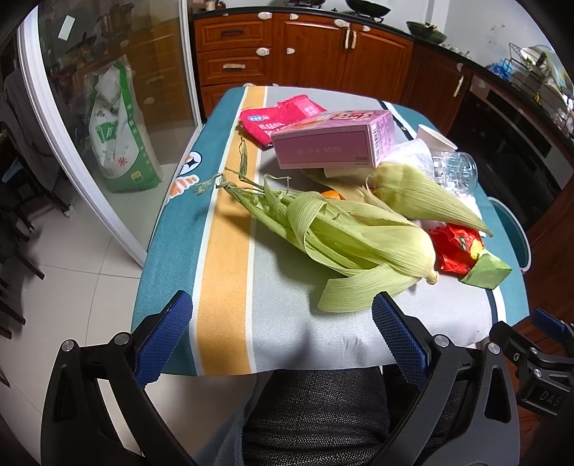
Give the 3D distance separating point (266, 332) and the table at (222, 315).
approximately 4.2 centimetres
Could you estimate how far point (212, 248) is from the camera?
approximately 22.4 centimetres
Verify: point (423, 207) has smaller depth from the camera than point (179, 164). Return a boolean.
true
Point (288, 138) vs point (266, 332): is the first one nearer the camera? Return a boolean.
false
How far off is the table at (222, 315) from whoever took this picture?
approximately 18.4 centimetres
